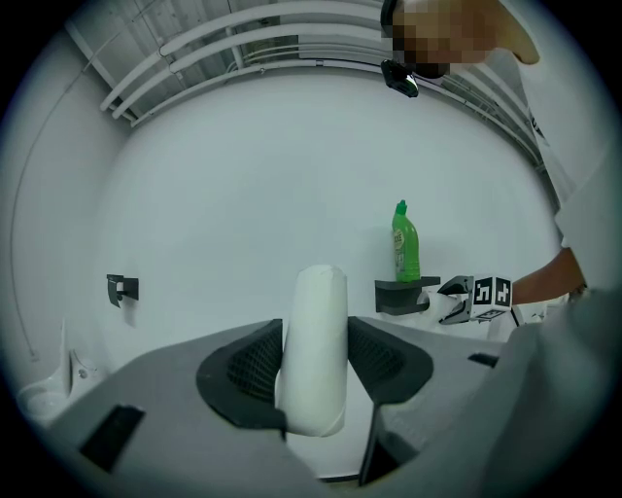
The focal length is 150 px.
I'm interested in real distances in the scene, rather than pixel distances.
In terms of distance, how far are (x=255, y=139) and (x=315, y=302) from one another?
69.8cm

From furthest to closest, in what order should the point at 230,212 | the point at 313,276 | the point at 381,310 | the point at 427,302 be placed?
the point at 230,212, the point at 381,310, the point at 427,302, the point at 313,276

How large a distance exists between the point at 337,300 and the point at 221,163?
677 millimetres

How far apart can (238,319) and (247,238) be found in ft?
0.832

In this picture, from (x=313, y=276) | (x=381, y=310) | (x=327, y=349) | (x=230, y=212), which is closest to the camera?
(x=327, y=349)

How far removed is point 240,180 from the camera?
478mm

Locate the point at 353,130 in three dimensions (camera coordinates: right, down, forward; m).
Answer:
(0.177, -0.503, 0.521)

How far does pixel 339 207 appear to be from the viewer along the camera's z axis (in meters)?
0.454

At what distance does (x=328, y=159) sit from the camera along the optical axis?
0.490m

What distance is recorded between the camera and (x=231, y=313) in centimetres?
39.7

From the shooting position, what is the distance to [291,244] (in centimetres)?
43.4

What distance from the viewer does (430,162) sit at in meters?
0.494

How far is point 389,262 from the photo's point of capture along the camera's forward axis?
422 mm

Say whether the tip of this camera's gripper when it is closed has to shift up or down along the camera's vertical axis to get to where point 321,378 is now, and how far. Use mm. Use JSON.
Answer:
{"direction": "down", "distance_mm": 18}

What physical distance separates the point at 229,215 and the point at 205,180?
0.223 meters

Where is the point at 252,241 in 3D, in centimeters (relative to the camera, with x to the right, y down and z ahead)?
(-18.7, -1.7, 43.7)

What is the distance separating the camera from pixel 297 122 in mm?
534

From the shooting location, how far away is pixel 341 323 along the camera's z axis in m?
0.085

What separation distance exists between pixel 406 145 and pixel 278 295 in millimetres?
800

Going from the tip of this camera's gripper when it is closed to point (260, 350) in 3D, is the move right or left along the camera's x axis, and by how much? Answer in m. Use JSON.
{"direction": "left", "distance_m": 0.033}

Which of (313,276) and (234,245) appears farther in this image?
(234,245)

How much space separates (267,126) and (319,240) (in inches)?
22.57

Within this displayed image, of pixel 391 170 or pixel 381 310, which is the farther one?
pixel 391 170

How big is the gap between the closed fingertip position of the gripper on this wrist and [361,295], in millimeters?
337

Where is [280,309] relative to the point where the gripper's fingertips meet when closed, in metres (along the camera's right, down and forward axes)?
(-0.100, 0.129, 0.290)

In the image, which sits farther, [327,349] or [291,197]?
[291,197]

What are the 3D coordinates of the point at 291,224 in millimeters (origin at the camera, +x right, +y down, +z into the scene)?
(-65, -71, 445)
